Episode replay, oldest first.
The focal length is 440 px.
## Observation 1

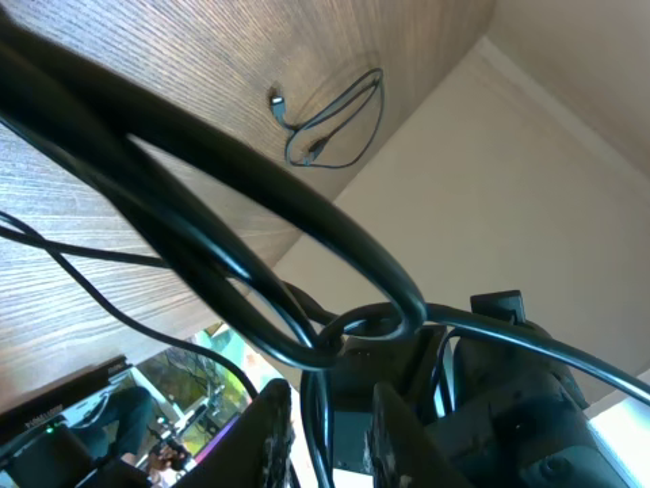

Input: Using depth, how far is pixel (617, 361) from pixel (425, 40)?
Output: 68.1 cm.
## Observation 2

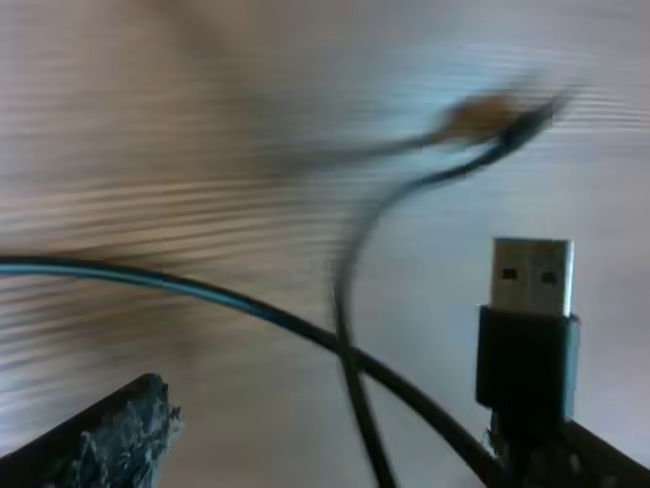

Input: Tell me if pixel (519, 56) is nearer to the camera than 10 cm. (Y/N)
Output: N.
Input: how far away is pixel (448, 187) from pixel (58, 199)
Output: 10.5 cm.
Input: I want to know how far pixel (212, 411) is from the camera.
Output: 12.6 cm.
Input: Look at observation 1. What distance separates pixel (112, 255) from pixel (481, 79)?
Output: 73.0 cm.
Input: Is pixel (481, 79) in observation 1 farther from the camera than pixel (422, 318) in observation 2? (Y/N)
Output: Y.
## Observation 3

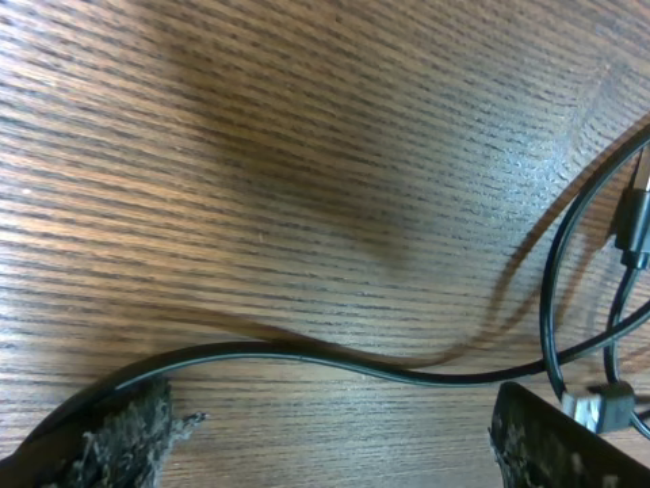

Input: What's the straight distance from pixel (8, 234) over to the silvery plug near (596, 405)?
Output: 18.5 cm.
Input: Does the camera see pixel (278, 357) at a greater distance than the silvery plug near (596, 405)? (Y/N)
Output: N.
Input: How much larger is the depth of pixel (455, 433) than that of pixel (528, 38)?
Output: 5.7 cm.
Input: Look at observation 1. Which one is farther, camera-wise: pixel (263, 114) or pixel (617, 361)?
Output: Pixel (617, 361).
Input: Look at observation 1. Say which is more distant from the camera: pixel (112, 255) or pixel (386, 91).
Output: Pixel (386, 91).
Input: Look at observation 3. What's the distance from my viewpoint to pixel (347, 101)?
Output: 8.2 cm.
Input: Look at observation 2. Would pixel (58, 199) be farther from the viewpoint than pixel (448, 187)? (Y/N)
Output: N.
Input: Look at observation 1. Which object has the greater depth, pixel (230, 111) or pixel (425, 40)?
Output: Pixel (425, 40).
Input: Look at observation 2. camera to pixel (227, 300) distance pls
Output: 11.5 cm.
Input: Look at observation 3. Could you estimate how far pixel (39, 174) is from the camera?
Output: 7.1 cm.
